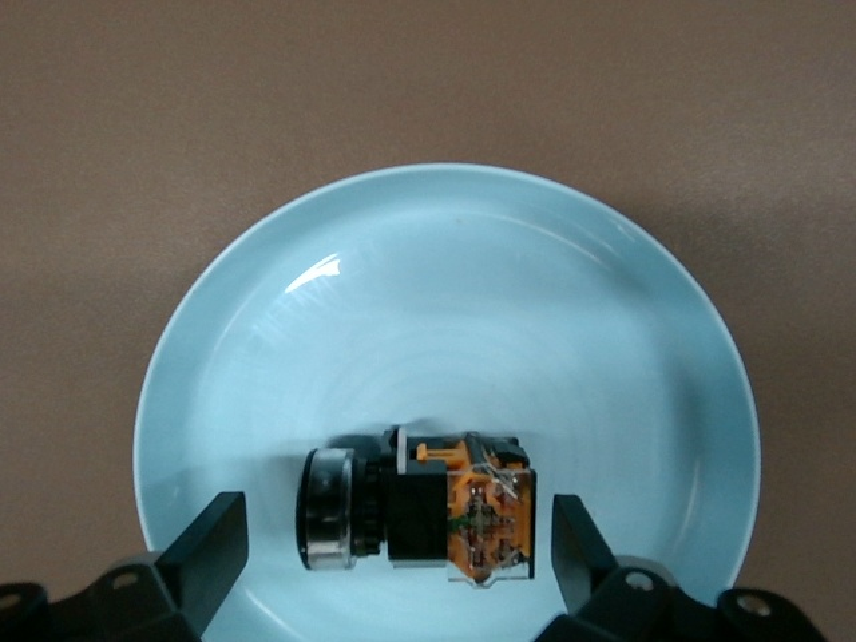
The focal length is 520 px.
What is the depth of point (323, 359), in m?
0.16
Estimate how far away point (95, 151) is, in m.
0.16
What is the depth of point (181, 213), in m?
0.16
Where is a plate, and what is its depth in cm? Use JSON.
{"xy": [438, 300], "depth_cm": 15.8}
